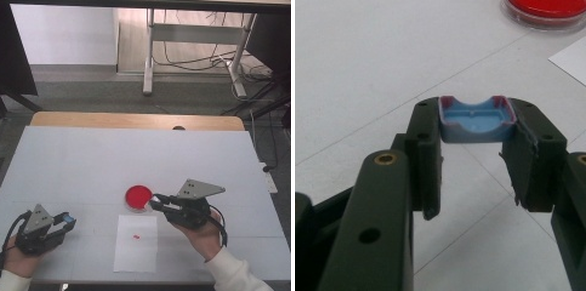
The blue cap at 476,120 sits 8.4 centimeters from the camera.
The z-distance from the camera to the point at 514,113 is 8.4 centimeters.
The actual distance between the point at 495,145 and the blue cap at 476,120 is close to 8.0 centimeters.
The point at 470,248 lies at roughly 13.0 centimeters from the camera.
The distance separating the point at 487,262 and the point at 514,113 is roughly 7.9 centimeters.
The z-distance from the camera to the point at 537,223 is 13.4 centimeters.
